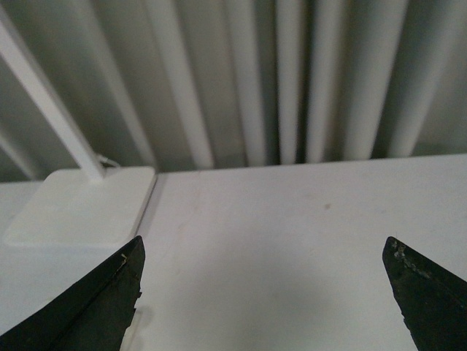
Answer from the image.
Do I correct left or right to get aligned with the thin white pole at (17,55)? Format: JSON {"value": "left"}
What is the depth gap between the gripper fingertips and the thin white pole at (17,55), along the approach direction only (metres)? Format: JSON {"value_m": 0.295}
